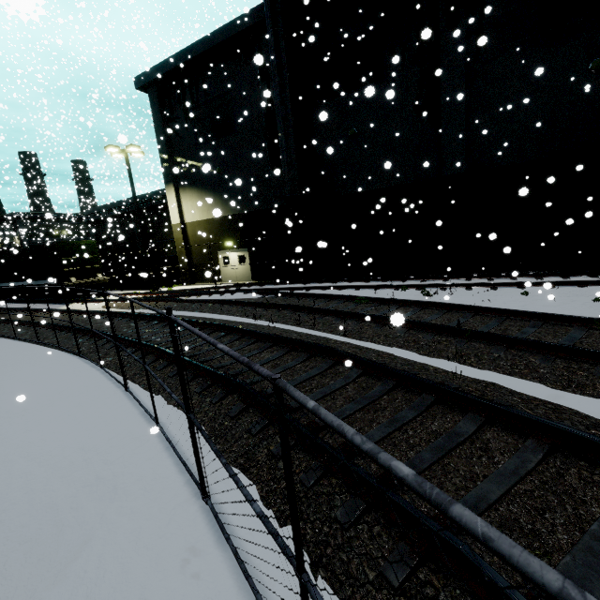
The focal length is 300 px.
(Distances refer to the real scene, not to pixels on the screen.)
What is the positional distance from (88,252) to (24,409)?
18627mm

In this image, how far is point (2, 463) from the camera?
4363mm

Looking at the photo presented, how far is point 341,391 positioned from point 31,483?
445cm

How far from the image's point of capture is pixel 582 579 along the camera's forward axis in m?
2.11

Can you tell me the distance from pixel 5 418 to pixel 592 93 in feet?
70.3

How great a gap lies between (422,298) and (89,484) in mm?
11017

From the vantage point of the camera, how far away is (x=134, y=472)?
12.5ft

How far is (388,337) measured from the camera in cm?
756

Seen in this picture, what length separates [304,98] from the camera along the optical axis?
17.7 m

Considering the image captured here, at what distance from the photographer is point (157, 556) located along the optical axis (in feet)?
8.92

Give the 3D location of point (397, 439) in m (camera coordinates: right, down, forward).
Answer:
(1.23, 1.76, 3.80)

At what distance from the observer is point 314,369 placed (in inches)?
235

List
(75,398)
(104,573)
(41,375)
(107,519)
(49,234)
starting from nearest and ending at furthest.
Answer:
(104,573)
(107,519)
(75,398)
(41,375)
(49,234)

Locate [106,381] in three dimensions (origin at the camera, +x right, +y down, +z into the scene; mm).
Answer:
(-4439, 1859, 6879)

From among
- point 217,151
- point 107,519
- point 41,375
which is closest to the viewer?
point 107,519

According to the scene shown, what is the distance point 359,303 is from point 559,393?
6.98m

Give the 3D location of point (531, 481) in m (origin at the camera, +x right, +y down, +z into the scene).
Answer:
(2.30, 1.81, 2.99)

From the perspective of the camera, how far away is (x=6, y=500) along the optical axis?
368 cm

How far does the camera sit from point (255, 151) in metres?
20.0

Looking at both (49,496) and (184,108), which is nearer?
(49,496)

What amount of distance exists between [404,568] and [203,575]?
1.64m

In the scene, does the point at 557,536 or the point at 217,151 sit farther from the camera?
the point at 217,151

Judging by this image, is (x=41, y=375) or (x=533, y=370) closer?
(x=533, y=370)
